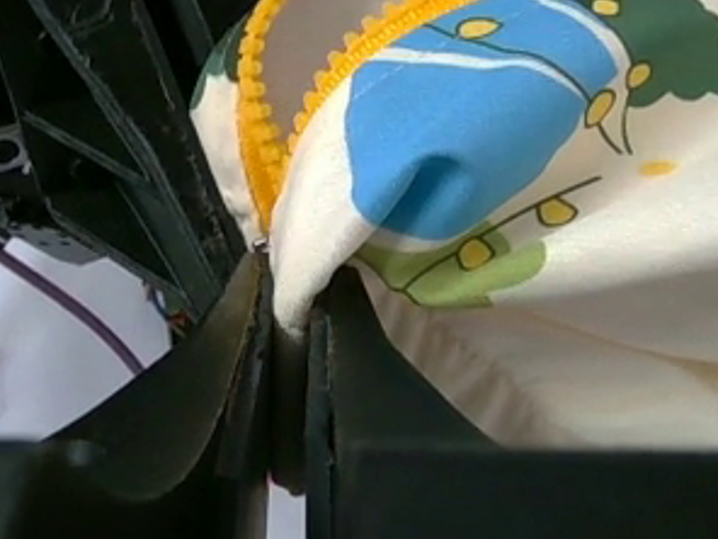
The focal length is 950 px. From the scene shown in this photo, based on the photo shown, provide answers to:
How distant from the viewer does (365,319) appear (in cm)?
11.3

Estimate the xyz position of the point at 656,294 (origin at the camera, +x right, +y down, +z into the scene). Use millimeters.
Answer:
(39, 3, 127)

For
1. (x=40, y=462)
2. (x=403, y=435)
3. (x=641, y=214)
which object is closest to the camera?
(x=40, y=462)

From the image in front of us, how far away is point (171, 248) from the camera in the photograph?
18.4 centimetres

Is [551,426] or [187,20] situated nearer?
[551,426]

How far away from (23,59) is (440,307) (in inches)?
4.26

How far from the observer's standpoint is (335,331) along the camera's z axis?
0.11m

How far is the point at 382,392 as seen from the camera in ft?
0.30

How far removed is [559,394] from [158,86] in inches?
3.34

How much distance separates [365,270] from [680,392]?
0.06m

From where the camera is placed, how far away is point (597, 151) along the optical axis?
0.416 ft

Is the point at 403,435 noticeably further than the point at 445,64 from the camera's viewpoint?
No

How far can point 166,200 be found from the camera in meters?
0.17

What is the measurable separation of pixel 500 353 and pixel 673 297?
28 mm

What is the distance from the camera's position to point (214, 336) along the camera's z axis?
10.7cm

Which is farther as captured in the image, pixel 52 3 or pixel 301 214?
pixel 52 3

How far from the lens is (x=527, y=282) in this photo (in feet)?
0.41

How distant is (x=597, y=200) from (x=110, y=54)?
0.288ft

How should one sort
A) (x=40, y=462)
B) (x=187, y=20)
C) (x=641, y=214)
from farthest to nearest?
(x=187, y=20)
(x=641, y=214)
(x=40, y=462)

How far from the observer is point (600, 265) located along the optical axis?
12.3cm

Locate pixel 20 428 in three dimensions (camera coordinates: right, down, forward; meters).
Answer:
(-0.259, 0.120, 0.736)

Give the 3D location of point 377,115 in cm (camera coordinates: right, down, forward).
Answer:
(0.2, -2.1, 12.5)

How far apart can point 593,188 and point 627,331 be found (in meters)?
0.02
